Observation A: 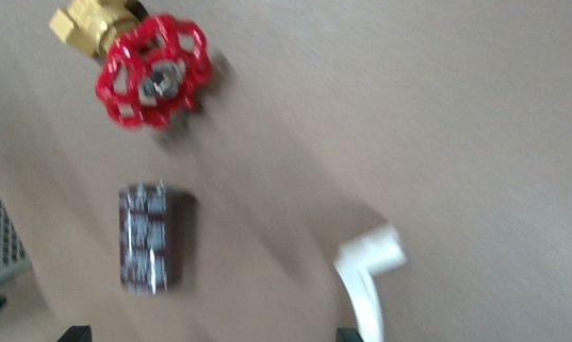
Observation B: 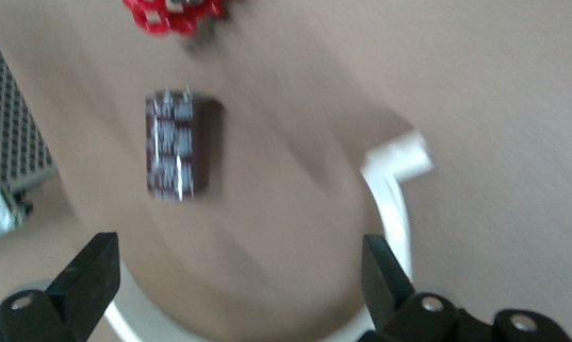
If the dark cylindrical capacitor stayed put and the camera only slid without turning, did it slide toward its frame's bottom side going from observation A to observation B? Yes.
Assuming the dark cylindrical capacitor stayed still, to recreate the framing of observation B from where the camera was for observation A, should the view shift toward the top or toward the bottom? Toward the bottom.
